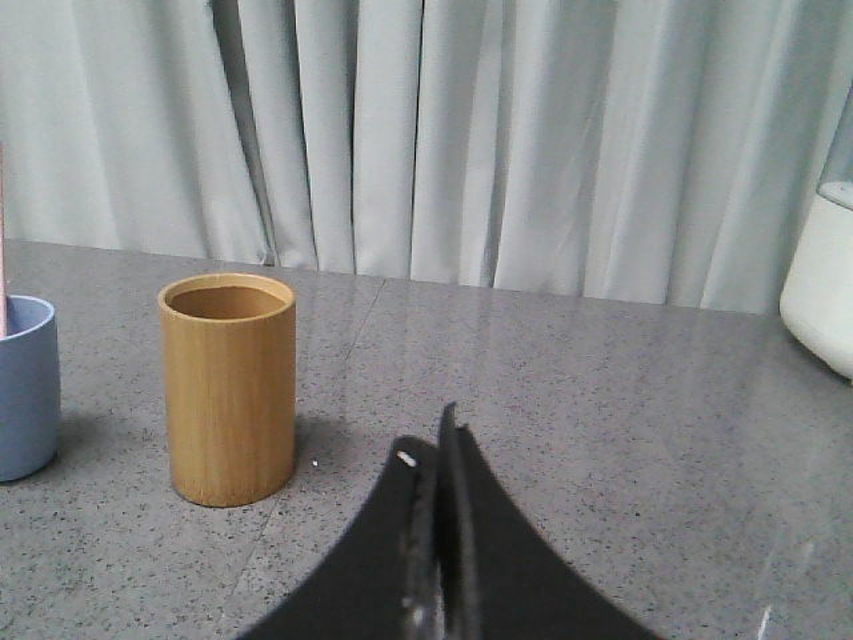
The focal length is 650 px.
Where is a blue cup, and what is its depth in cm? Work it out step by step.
Position in the image: (28, 350)
Edge pixels: (29, 296), (29, 472)
Apparent size = 472 - 296 = 176 px
Real size: about 11.5 cm
Depth = focal length * real size / apparent size = 650 * 11.5 / 176 = 42.5 cm
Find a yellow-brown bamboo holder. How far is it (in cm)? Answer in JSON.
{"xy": [229, 323], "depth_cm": 37.2}
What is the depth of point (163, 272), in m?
0.80
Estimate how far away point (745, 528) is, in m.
0.44
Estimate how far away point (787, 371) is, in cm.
66.4
